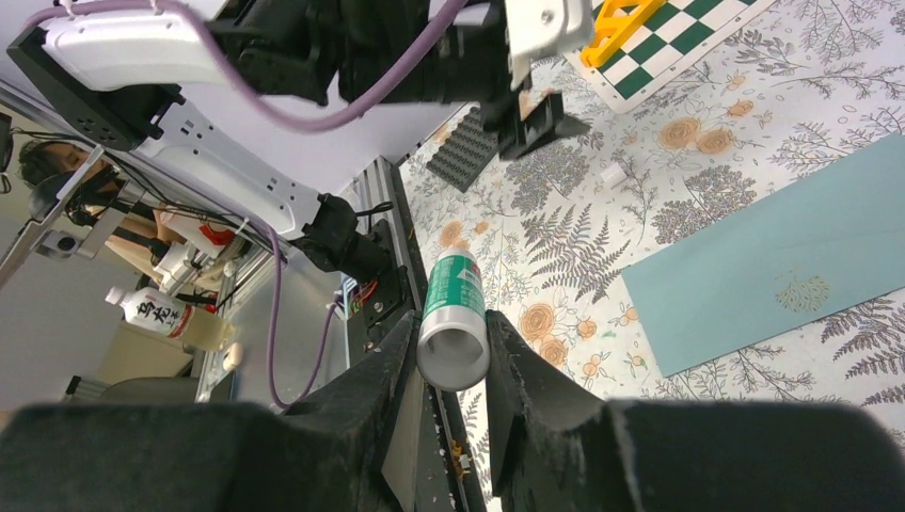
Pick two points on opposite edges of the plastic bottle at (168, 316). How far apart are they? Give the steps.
True size ≈ 6.9 cm
Edge pixels: (163, 334), (175, 299)
Size in pixels = sqrt((175 - 163)^2 + (334 - 299)^2) = 37 px
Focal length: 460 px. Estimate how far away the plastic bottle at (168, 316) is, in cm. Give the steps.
Depth = focal length * true size / size in pixels = 460 * 6.9 / 37 = 85.8 cm
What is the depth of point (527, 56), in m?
0.28
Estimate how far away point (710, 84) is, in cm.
46.5
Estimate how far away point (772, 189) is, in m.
0.37
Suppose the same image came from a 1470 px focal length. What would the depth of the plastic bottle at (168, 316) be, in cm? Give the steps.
Depth = focal length * true size / size in pixels = 1470 * 6.9 / 37 = 274.1 cm
